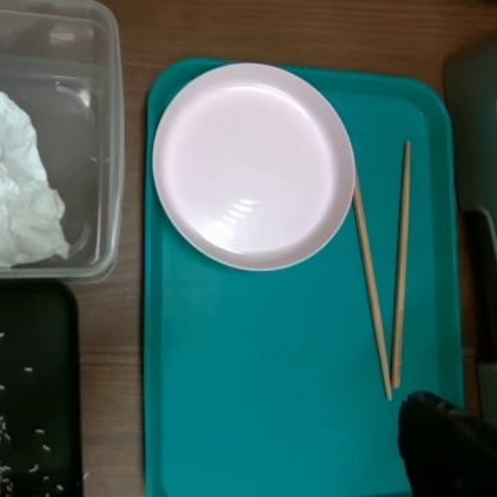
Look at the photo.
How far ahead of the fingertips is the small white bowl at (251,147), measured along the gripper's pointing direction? Estimated 34.4 centimetres.
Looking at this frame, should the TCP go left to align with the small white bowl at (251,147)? nope
